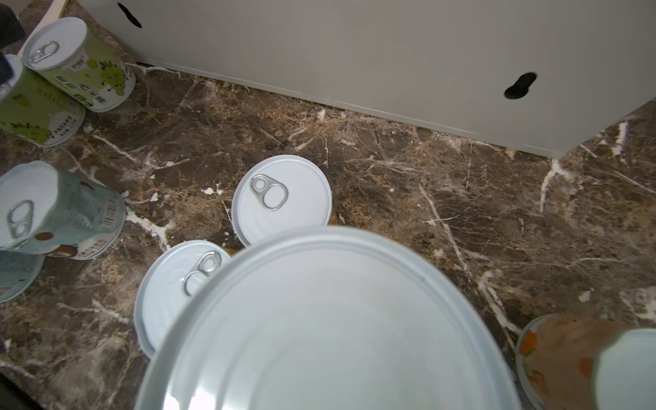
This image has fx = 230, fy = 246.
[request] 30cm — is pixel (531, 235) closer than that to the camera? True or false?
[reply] true
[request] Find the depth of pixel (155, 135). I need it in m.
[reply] That's 0.28m.
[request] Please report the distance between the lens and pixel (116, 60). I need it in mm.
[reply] Maybe 288mm.
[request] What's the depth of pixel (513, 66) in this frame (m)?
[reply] Somewhere near 0.16m.
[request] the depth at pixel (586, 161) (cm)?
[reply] Somewhere near 22cm.
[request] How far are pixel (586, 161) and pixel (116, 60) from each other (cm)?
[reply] About 53cm.
